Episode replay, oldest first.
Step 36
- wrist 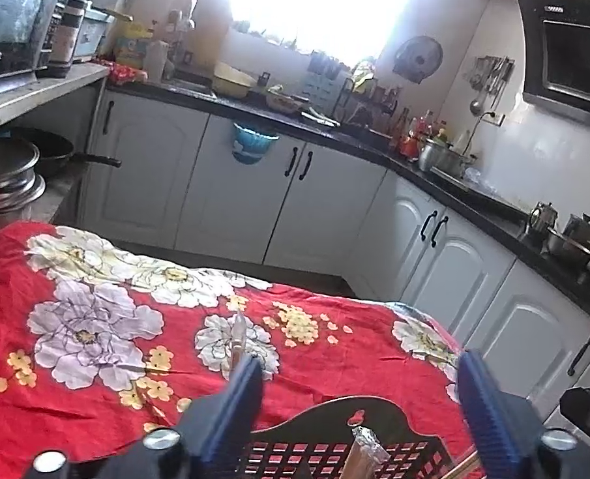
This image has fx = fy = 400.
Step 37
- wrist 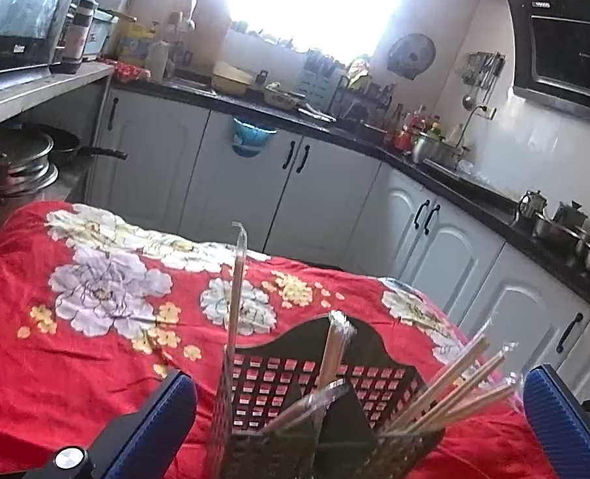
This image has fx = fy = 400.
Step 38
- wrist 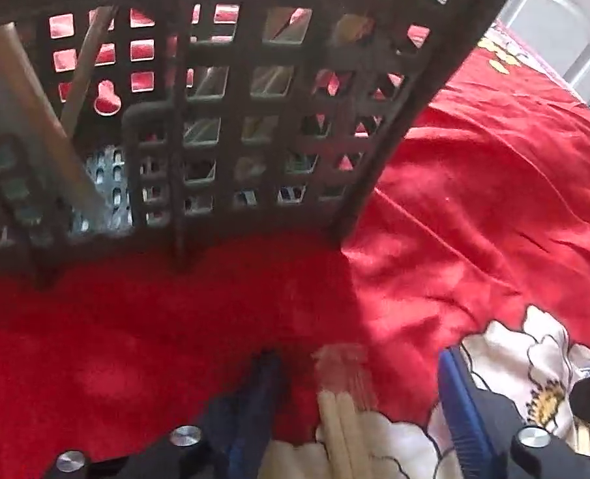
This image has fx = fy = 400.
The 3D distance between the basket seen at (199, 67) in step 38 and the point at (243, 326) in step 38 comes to 0.07 m.
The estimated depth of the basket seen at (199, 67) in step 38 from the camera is 0.07 m.
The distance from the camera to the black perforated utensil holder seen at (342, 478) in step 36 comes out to 0.18 m.
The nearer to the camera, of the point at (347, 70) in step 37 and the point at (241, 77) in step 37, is the point at (241, 77) in step 37.
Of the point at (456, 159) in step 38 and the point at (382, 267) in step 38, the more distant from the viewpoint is the point at (456, 159) in step 38.
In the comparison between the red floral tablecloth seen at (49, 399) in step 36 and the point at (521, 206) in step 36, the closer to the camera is the red floral tablecloth seen at (49, 399) in step 36.
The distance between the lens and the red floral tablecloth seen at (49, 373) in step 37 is 0.33 m.
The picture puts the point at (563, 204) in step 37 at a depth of 1.33 m.
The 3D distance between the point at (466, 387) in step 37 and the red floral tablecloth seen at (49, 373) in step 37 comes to 0.38 m.
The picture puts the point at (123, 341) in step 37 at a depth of 0.41 m.
